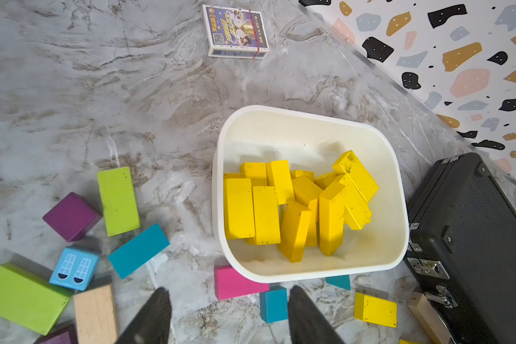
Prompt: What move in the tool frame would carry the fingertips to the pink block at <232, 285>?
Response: Using the gripper's own axes, the move from the fingertips to the pink block at <232, 285> is 0.3 centimeters to the right, 12.1 centimeters down and 10.0 centimeters forward.

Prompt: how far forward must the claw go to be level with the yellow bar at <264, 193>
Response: The forward offset of the yellow bar at <264, 193> from the gripper's fingertips along the tool axis is 14.9 centimeters.

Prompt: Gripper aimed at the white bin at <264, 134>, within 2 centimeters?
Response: no

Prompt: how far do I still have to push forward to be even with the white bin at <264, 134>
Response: Only counting the approach direction, the white bin at <264, 134> is forward of the fingertip plane by 20.8 centimeters.

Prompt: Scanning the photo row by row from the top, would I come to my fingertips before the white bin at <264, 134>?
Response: No.

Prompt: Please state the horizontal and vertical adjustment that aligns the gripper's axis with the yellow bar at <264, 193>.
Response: To line the gripper up with the yellow bar at <264, 193> in its own frame, it should move 3.7 centimeters to the right and 4.5 centimeters down.

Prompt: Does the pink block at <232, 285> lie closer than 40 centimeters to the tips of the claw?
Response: yes

